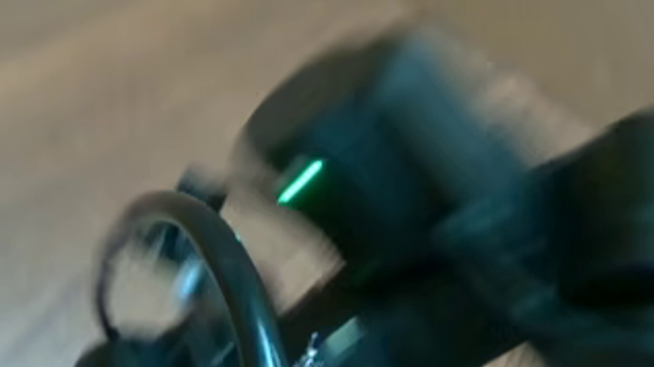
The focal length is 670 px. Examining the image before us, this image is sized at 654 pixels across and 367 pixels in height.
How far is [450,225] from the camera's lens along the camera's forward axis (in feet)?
0.686

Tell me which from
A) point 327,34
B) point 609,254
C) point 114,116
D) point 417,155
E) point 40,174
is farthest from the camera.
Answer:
point 327,34

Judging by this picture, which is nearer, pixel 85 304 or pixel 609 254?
pixel 609 254

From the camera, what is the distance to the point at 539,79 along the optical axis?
895 mm

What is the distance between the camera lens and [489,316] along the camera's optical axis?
0.223 metres

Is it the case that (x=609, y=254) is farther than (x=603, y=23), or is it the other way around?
(x=603, y=23)

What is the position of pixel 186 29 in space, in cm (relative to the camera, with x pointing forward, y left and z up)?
(78.5, 16.7, 18.3)

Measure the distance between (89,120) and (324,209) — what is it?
0.504 metres

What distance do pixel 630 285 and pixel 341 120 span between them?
0.297 ft

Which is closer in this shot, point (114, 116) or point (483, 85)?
point (114, 116)

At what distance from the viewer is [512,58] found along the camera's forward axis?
0.904 meters

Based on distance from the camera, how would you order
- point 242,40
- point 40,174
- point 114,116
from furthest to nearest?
point 242,40 → point 114,116 → point 40,174

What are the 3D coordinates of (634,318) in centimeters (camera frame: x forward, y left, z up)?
(18.0, -8.0, -3.5)

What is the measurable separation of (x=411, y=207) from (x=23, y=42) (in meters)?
0.620

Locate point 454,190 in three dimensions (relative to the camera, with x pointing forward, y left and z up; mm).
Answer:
(205, -38, -2)

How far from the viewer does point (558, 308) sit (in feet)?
0.636

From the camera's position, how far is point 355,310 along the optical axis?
0.241 metres

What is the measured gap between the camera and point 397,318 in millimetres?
234

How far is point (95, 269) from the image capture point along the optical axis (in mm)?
560

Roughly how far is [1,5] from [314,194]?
56.2cm

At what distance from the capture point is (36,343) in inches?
19.96

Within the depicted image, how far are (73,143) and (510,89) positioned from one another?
55.6 centimetres

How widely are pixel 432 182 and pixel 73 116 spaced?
1.762ft
